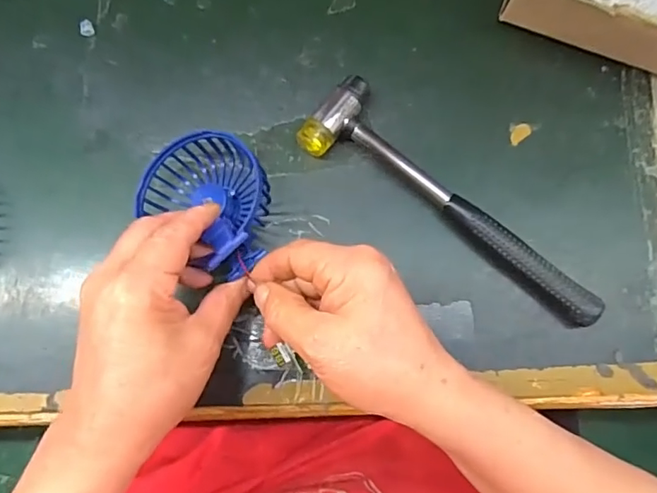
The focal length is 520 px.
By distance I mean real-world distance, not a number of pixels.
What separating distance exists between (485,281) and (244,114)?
21.2 centimetres

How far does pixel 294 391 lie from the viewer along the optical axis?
354 mm

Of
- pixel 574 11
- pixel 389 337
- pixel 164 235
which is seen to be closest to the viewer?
pixel 389 337

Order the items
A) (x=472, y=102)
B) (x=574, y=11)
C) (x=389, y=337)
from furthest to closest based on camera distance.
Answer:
(x=472, y=102) → (x=574, y=11) → (x=389, y=337)

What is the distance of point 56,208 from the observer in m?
0.374

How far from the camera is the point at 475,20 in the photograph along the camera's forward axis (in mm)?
394

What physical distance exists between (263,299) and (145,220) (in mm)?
82

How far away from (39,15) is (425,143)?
0.304m

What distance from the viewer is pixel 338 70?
1.274 feet

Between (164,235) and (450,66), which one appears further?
(450,66)

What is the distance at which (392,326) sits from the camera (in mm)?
259

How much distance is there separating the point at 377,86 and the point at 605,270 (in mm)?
210

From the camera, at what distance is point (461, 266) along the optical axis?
37.0cm

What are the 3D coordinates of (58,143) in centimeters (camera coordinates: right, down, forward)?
(-19.4, -7.4, 37.6)

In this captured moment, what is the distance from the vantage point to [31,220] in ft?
1.235

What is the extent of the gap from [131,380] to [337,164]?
20.4 centimetres

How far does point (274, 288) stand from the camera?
0.299 m

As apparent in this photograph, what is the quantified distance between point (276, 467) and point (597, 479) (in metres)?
0.253

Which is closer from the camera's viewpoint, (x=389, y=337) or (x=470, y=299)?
(x=389, y=337)

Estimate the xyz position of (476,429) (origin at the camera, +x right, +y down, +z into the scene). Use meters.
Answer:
(0.074, 0.091, 0.262)

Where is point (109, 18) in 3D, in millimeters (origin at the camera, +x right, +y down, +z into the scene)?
(-165, -171, 394)

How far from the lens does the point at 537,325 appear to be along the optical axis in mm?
363

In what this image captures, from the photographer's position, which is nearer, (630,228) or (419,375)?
(419,375)
